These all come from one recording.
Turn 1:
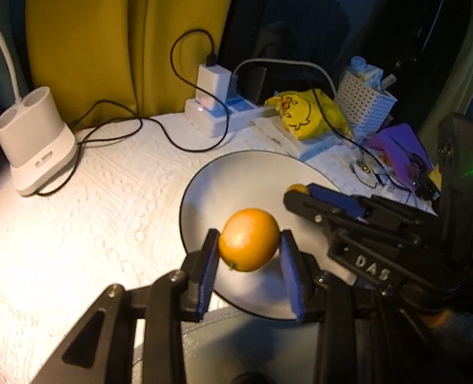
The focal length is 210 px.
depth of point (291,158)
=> about 24.0cm
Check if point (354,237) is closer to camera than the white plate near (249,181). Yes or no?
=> yes
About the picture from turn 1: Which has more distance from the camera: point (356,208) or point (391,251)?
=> point (356,208)
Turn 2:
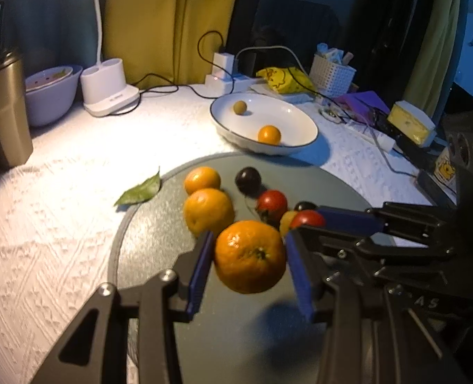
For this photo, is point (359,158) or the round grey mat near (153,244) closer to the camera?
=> the round grey mat near (153,244)
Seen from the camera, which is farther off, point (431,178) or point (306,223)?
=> point (431,178)
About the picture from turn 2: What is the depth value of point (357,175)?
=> about 30.2cm
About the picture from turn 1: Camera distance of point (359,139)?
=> about 33.8cm
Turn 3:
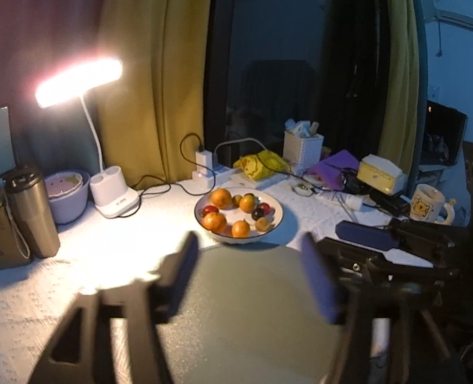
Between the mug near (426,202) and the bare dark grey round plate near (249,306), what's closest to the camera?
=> the bare dark grey round plate
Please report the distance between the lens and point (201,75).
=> about 43.0cm
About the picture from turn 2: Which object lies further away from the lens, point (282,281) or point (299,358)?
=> point (282,281)
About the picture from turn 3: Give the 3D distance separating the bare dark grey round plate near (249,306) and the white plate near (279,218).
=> about 19.2cm
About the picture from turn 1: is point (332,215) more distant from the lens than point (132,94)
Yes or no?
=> no
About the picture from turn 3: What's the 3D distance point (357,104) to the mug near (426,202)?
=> about 78.0cm
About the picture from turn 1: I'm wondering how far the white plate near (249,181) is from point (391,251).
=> about 16.5cm
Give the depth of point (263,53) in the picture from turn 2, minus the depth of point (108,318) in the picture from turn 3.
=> 35.1cm
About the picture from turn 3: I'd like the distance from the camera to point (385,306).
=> about 6.6cm
